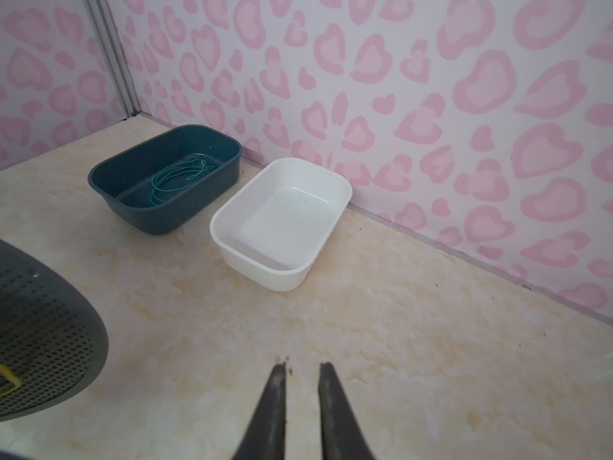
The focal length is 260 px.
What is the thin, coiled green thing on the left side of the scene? It looks like a loose coil of green cord or wire.
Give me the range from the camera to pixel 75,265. about 37.4 centimetres
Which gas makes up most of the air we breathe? Nitrogen.
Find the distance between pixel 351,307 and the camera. about 38.2 centimetres
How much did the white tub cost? I can't tell its price from a photo.
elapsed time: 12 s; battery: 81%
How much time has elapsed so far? 12 seconds.
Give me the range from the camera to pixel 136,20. about 56.3 centimetres
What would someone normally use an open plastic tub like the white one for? It is normally used for holding or sorting small items.
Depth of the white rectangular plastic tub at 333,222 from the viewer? about 39.9 centimetres
